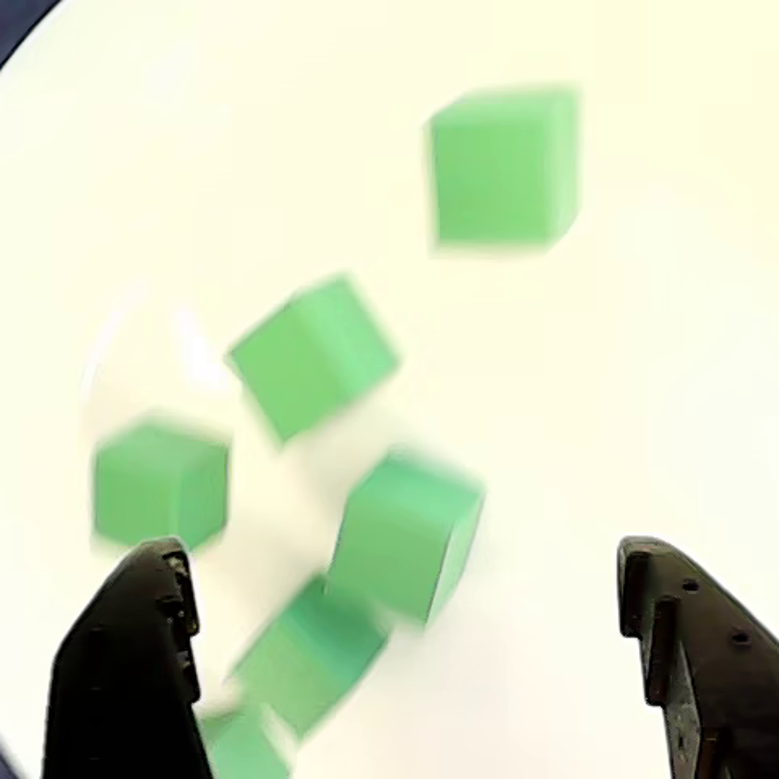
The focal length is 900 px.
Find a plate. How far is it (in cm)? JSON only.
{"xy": [719, 374], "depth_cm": 16.7}
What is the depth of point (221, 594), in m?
0.21
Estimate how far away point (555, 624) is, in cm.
19.4
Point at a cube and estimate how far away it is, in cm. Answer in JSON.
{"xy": [502, 145], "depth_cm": 16.6}
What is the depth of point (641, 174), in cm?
16.2
